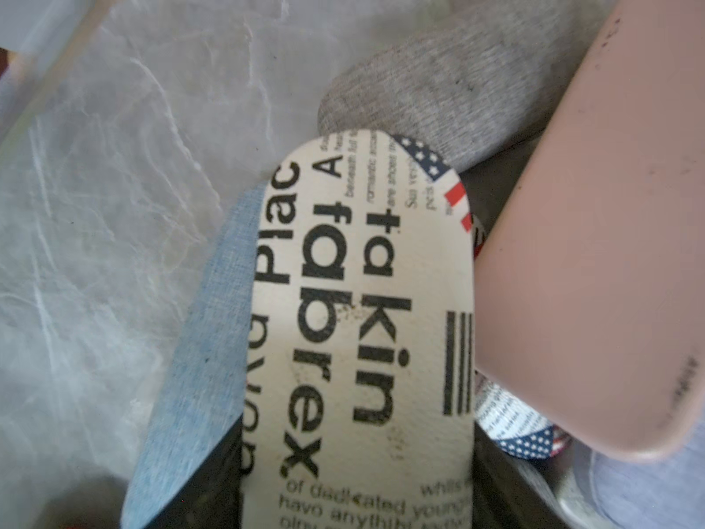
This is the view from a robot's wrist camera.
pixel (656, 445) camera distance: 0.081 m.
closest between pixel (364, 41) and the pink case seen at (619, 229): The pink case seen at (619, 229).
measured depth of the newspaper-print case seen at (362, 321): 0.072 m.
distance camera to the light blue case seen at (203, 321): 0.115 m.
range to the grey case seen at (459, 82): 0.130 m.
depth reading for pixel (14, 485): 0.135 m.
